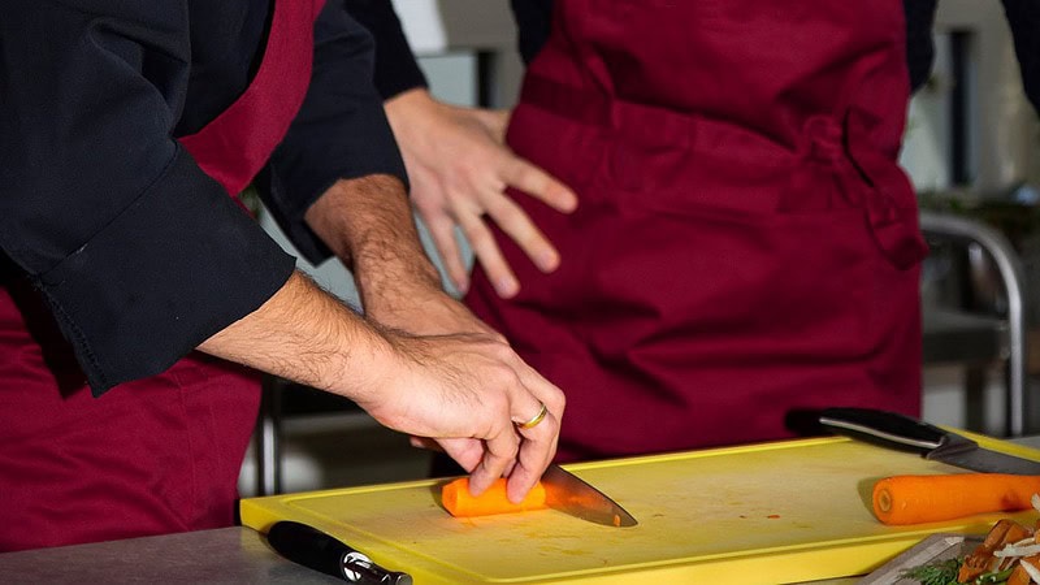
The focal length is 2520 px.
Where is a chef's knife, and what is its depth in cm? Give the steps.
Location: (581, 499)
Endpoints: (542, 477), (633, 525)
Apparent span = √((633 - 542)² + (525 - 477)²) = 103 px
Physical span ≈ 7.5 cm
Depth = focal length · physical span / apparent span = 2520 · 7.5 / 103 = 183.5 cm
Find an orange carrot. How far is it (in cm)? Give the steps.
Location: (488, 499)
Endpoints: (441, 498), (544, 499)
Apparent span = √((544 - 441)² + (499 - 498)²) = 103 px
Physical span ≈ 7.5 cm
Depth = focal length · physical span / apparent span = 2520 · 7.5 / 103 = 183.5 cm
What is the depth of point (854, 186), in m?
2.340
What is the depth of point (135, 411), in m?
1.980
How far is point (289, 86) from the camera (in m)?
2.069
